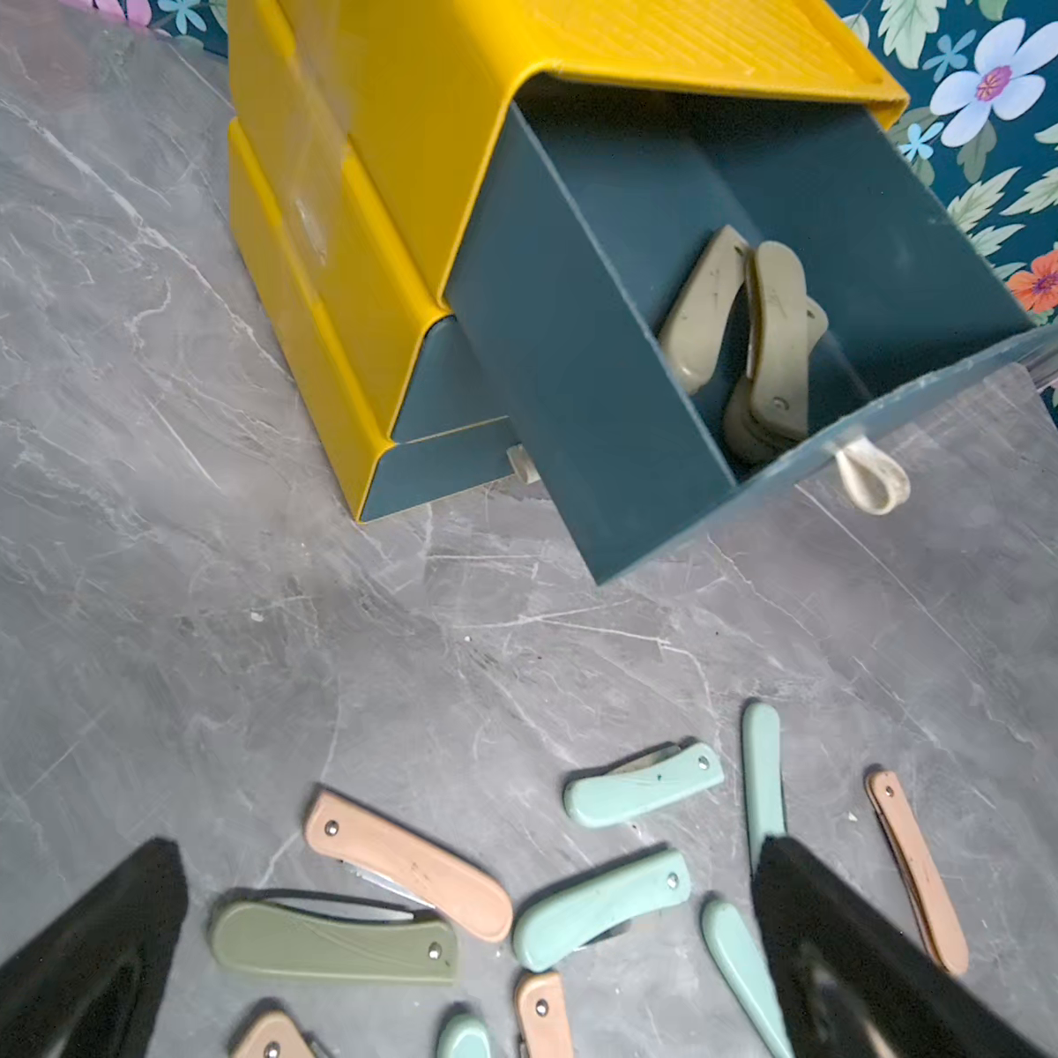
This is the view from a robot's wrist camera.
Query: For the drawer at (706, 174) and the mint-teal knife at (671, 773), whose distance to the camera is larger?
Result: the mint-teal knife
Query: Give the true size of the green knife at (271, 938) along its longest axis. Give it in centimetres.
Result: 10 cm
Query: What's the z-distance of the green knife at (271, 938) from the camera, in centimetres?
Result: 23 cm
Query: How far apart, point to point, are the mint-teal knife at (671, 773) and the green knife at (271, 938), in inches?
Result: 8 in
